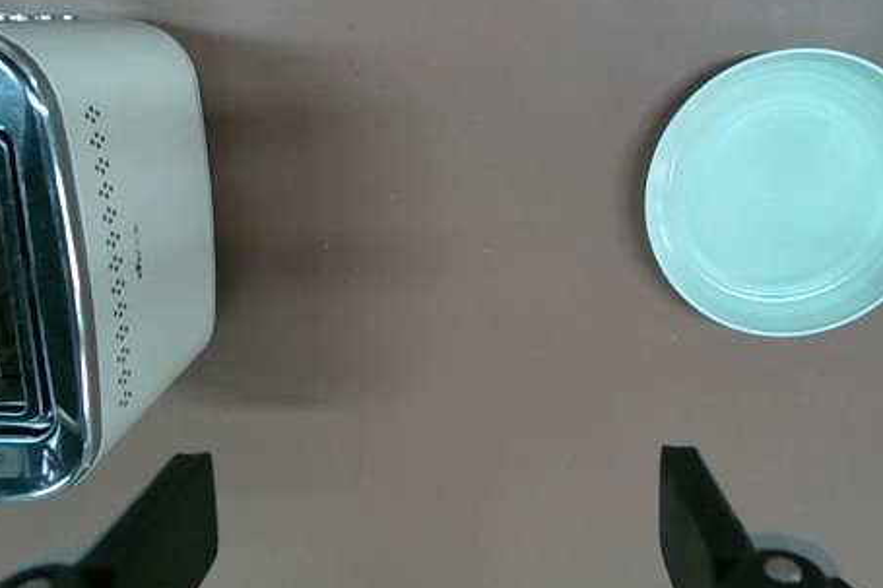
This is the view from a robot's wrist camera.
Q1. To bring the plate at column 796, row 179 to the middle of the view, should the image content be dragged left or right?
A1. left

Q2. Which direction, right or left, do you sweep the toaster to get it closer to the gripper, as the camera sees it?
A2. right

